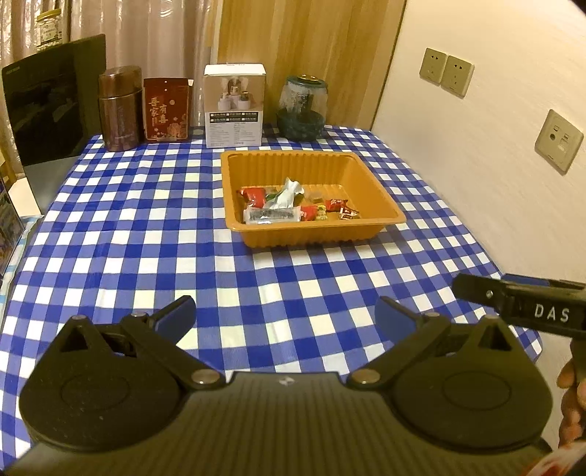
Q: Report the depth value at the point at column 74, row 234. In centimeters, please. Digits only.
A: 34.9
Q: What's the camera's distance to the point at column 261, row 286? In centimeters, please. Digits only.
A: 35.8
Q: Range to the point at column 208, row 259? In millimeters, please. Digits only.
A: 374
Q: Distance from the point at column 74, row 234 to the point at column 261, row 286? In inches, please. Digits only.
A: 12.6
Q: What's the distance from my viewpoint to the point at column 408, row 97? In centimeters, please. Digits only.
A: 65.2
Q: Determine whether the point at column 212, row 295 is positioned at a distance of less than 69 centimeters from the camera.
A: yep
